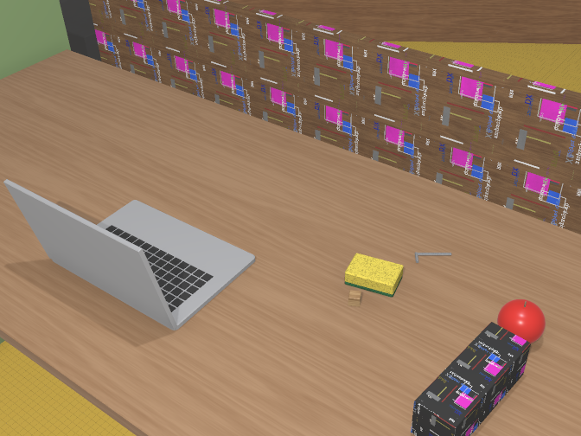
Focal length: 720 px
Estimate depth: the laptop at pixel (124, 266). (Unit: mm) 1107 millimetres.
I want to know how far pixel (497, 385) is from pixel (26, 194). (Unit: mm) 782 millimetres.
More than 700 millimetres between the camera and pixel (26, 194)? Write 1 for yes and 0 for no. 1
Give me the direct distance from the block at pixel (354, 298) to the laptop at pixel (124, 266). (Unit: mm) 380 millimetres.
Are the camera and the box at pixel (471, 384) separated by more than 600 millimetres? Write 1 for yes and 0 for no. 1
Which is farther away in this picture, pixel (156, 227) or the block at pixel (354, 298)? Pixel (156, 227).
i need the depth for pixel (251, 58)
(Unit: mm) 1814 millimetres.
